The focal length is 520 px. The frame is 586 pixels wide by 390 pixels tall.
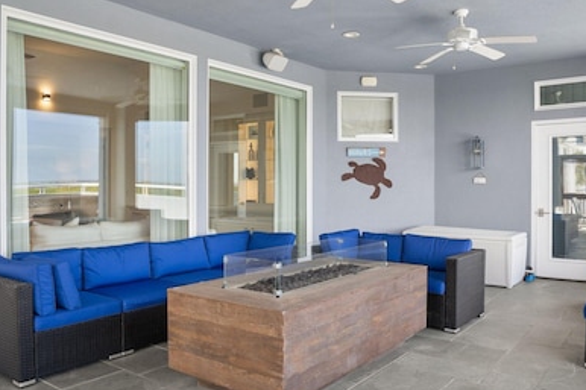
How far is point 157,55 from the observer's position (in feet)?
16.6

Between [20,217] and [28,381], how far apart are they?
1.37 meters

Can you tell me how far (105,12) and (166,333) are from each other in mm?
2807

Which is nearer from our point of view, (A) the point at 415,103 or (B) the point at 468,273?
(B) the point at 468,273

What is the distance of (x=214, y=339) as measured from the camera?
2927 millimetres

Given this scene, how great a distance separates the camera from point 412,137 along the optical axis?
302 inches

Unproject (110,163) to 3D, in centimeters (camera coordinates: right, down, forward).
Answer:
(-168, -29, 470)

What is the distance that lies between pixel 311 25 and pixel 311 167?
89.2 inches

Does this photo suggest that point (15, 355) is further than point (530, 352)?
No

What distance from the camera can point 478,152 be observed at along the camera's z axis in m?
7.38

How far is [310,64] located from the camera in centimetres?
702

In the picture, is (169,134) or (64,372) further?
(169,134)

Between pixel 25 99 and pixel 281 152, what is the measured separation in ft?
11.1

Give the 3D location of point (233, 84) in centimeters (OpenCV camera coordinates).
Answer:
(-70, -129, 601)

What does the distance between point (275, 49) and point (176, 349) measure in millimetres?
4095

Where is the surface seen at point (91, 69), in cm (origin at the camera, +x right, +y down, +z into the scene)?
(-178, -112, 454)

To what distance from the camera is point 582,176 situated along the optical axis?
6759mm

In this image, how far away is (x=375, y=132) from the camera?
24.9 feet

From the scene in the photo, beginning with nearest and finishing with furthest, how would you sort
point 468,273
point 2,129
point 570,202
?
point 2,129, point 468,273, point 570,202

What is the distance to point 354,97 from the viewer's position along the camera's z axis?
7.55 meters

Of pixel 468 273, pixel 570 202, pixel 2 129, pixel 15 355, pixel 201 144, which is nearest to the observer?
pixel 15 355

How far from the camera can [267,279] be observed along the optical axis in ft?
10.9

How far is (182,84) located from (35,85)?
156 cm
